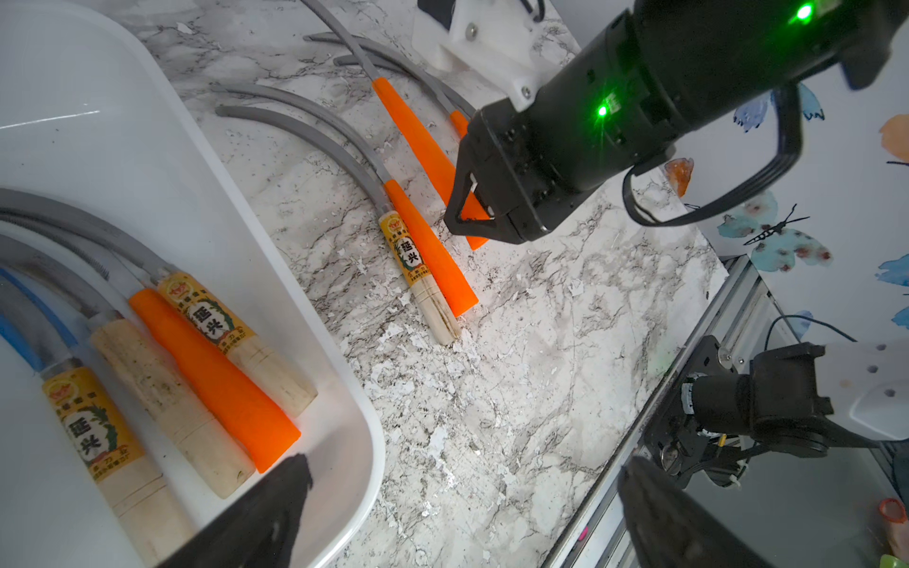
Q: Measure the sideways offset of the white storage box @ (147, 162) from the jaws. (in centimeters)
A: left: 24.3cm
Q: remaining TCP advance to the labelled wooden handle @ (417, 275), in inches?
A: 8.1in
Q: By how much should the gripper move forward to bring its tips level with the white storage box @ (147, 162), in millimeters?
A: 202mm
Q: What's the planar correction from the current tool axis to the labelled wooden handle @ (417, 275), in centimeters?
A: left: 3.7cm, down: 3.4cm
